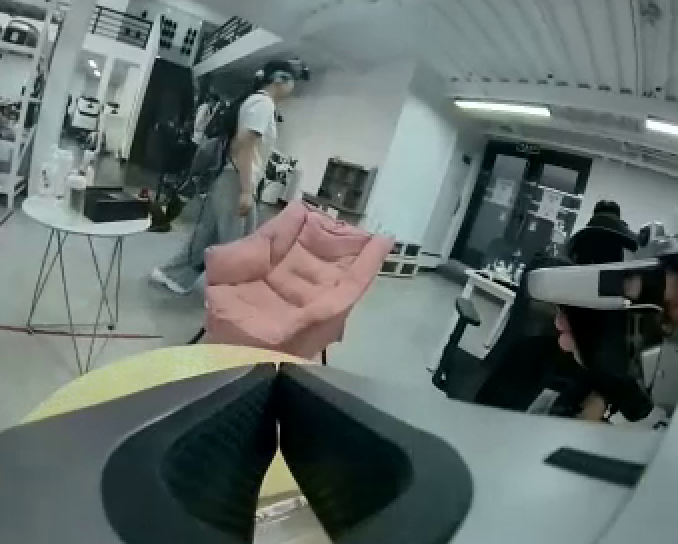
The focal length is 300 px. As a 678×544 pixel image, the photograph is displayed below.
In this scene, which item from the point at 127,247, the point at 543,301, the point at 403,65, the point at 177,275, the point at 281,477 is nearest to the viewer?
the point at 281,477

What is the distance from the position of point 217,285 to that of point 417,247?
140.65 inches

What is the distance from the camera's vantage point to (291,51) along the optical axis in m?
3.78

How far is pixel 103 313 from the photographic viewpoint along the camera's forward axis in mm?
1344

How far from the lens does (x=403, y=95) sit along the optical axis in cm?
339.3

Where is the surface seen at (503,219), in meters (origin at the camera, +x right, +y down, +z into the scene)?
(2.801, -0.808, 4.975)

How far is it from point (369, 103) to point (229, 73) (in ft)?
9.54

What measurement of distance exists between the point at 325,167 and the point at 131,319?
3.49 m

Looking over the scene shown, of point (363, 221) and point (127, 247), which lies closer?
point (127, 247)

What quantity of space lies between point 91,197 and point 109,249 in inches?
58.12

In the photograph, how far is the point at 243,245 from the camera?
138.2 centimetres

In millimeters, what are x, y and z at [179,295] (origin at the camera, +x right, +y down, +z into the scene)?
(-1048, 184, 1845)

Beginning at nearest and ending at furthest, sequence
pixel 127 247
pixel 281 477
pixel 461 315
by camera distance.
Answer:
pixel 281 477 → pixel 461 315 → pixel 127 247

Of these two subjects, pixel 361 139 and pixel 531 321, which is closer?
pixel 531 321

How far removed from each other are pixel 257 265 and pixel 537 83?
378.6 cm

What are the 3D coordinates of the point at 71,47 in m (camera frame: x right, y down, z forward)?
(-2.463, -2.065, 1.622)

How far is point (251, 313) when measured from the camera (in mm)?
1229

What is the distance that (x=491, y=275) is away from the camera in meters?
1.92

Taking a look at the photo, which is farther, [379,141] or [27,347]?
[379,141]

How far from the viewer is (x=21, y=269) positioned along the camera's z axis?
4.028 feet

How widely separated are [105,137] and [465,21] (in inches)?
224.29

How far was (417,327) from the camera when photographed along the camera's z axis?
2970mm

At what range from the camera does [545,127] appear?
3792 millimetres
